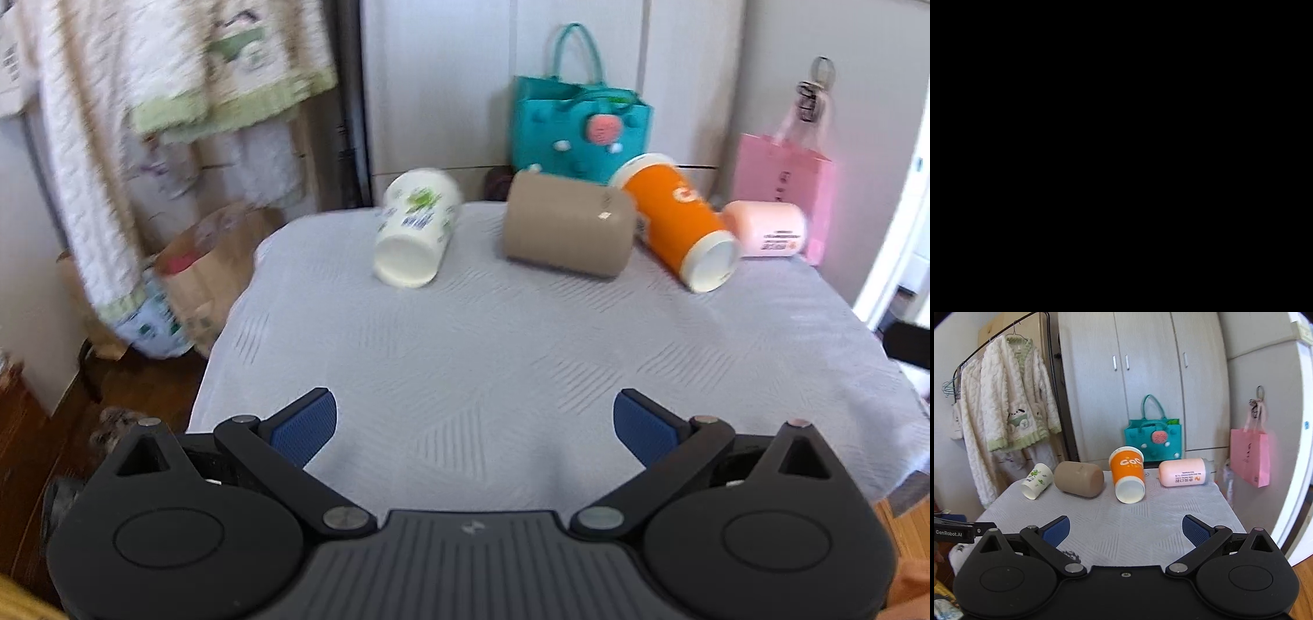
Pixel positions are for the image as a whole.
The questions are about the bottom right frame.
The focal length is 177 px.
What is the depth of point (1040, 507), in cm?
37.8
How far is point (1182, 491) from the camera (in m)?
0.38
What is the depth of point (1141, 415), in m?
1.02
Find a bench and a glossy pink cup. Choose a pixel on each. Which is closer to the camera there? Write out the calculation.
Bench: at (1123, 525), depth ≈ 30.2 cm
Glossy pink cup: at (1183, 472), depth ≈ 37.0 cm
Comparison: 30.2 < 37.0
Closer to the camera: bench
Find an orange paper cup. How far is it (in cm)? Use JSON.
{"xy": [1129, 474], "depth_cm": 34.9}
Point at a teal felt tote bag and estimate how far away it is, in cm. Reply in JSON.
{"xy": [1154, 441], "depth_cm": 85.8}
